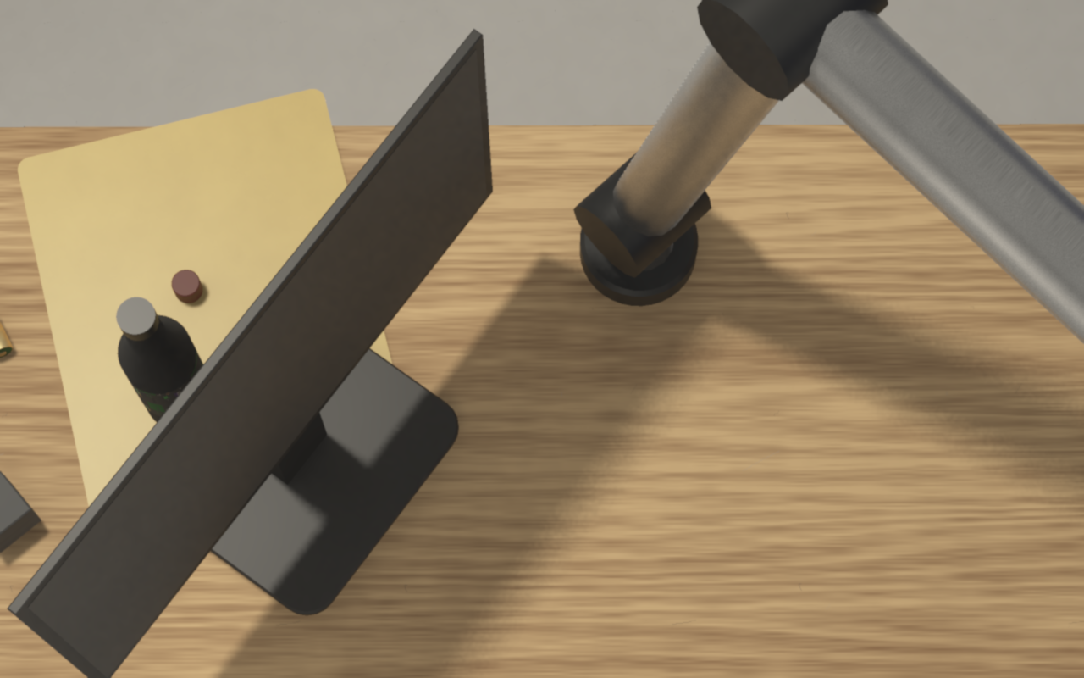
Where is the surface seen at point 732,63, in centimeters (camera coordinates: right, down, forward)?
(11.6, -16.8, 146.5)

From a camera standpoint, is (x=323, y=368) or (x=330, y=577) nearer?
(x=323, y=368)

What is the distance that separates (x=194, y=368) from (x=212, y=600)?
20.5 centimetres

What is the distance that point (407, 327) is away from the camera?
2082 millimetres

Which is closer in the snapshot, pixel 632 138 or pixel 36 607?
pixel 36 607

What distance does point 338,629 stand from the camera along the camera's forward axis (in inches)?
78.94

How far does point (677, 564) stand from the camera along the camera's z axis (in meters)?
2.020

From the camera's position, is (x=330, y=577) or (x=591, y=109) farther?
(x=591, y=109)

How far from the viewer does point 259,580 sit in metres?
2.005

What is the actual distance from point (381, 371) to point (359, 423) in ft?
0.161

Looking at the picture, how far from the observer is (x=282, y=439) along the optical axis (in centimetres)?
188.0

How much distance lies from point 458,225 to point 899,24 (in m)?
1.307

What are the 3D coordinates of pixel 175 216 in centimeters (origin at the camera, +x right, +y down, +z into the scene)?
(-32.2, -10.8, 211.0)

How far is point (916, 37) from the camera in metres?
3.099

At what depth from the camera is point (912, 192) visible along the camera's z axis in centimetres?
211.7

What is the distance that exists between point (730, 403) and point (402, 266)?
345mm

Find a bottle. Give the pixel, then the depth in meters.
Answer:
(155, 354), 1.889 meters

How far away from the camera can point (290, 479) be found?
6.648 ft

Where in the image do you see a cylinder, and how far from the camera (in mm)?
[187, 286], 2069 mm
